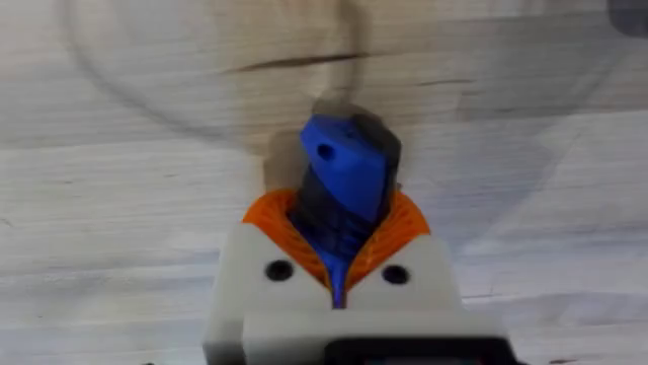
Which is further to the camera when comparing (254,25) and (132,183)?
(132,183)

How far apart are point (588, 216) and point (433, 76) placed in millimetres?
138

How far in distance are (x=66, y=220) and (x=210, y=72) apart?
126mm

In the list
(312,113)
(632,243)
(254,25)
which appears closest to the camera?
(254,25)

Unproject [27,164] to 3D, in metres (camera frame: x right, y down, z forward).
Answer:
(-0.150, -0.006, 0.184)

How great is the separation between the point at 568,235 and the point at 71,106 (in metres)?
0.281

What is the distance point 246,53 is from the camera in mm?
157

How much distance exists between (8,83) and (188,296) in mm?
155

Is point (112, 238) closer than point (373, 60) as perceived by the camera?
No

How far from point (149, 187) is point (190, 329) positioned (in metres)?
0.128

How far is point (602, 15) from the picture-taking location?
0.154 metres

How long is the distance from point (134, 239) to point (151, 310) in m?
0.068

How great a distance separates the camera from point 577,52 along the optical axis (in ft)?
0.535

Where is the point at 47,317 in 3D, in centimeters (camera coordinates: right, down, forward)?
(-19.4, 9.7, 25.5)

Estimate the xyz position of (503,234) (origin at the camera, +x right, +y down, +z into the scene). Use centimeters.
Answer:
(10.7, 3.5, 22.6)

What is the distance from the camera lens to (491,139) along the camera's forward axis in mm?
187

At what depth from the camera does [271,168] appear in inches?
7.54

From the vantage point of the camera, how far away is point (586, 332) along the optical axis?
0.290 meters

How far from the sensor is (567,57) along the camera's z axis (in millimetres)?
164

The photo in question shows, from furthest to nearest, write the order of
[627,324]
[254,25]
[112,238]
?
[627,324] → [112,238] → [254,25]

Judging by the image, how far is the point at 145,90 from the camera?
0.542 feet

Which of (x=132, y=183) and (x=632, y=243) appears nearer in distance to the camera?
(x=132, y=183)

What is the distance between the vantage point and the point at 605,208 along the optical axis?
0.712 feet
